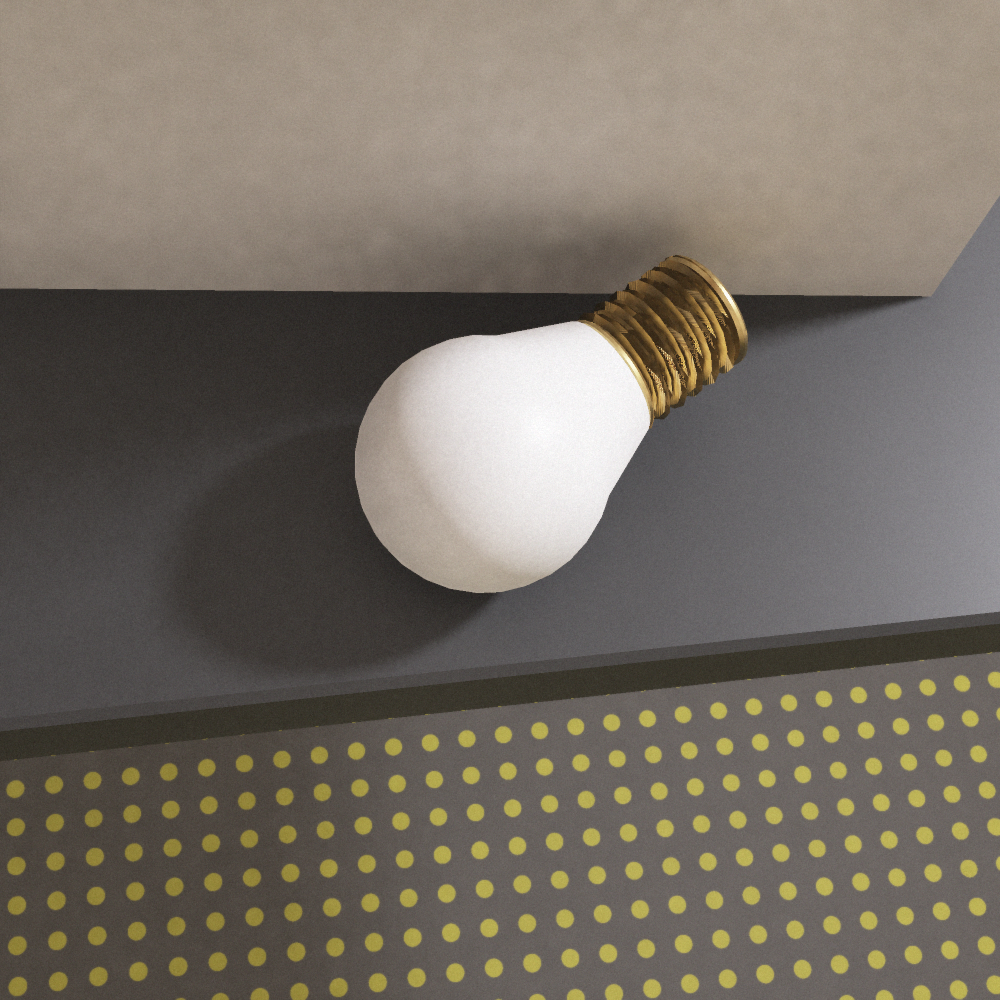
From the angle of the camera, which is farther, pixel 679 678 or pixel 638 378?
pixel 679 678

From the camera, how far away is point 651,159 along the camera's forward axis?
10.90 inches

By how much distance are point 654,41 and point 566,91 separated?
1.9 cm

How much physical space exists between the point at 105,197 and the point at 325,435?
0.208ft

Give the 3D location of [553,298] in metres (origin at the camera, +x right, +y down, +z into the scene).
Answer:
(0.011, -0.043, 0.323)

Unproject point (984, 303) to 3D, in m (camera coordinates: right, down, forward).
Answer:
(0.106, -0.043, 0.329)

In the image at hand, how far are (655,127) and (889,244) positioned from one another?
0.067 metres

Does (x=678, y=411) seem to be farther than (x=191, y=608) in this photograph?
Yes

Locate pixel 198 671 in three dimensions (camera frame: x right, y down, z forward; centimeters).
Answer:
(-5.8, 3.3, 29.0)

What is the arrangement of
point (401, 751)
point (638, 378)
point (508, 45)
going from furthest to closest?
point (401, 751) > point (638, 378) > point (508, 45)

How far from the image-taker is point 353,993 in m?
1.094

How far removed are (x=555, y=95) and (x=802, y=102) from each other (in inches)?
1.70

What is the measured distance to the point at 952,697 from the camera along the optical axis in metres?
1.199

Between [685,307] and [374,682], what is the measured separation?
0.093 metres

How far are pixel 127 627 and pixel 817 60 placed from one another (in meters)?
0.164

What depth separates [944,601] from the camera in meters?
0.304

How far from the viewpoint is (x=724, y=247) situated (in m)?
0.307

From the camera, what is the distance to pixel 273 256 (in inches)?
12.08

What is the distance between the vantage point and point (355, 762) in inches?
45.40

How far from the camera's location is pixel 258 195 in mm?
285

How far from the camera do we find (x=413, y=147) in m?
0.272

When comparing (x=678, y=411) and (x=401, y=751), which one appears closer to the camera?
(x=678, y=411)

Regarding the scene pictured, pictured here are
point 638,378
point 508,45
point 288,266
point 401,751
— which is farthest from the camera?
point 401,751
